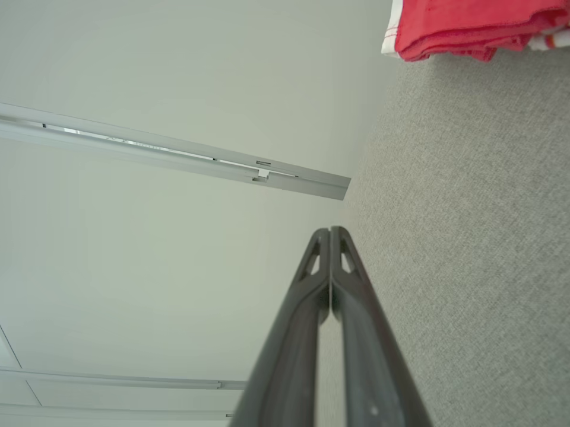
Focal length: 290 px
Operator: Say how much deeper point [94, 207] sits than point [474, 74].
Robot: 0.629 m
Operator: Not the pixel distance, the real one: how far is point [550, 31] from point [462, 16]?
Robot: 0.040 m
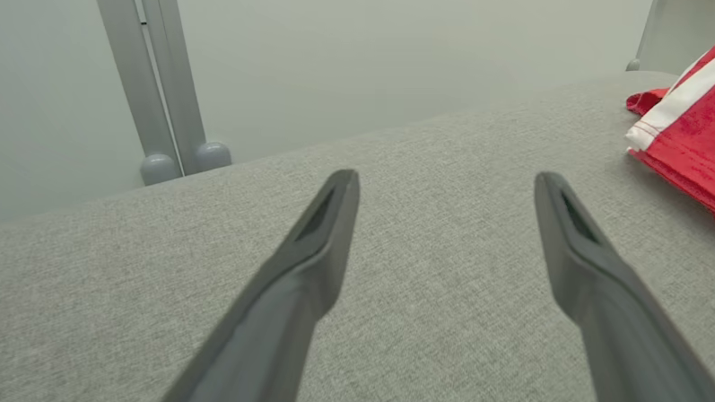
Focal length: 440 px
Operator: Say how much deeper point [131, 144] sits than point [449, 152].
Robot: 0.249 m
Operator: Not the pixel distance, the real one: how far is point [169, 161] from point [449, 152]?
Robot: 0.417 m
